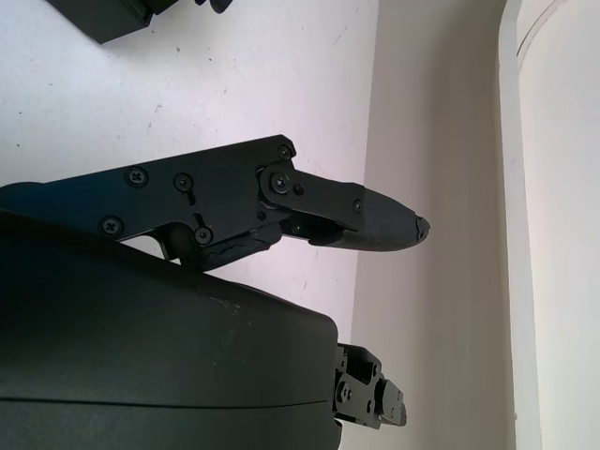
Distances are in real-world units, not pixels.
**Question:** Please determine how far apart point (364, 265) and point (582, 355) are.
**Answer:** 0.377 metres

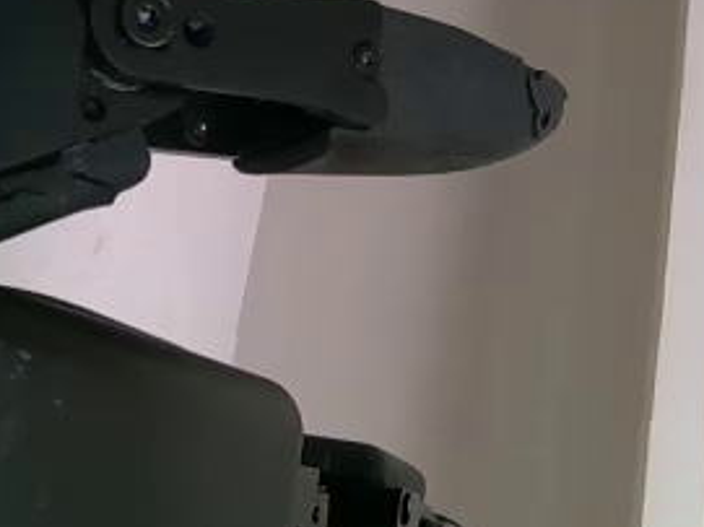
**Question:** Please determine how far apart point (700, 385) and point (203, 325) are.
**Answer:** 0.250 metres

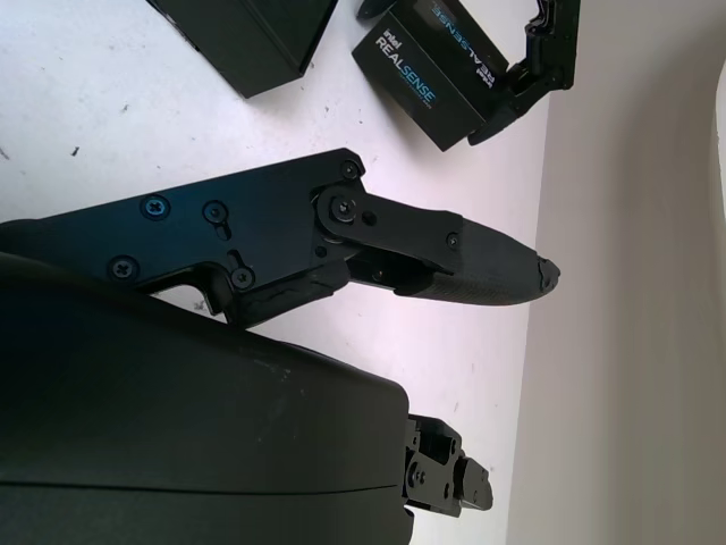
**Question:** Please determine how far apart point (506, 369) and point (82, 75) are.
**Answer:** 0.424 metres

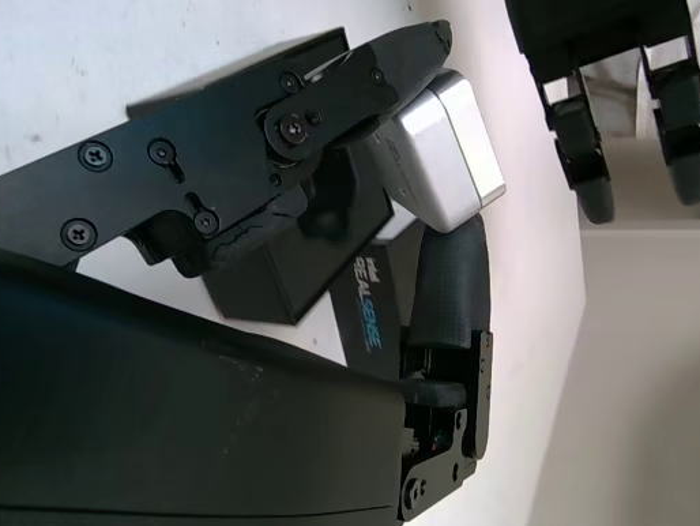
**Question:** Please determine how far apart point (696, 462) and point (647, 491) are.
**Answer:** 0.077 metres

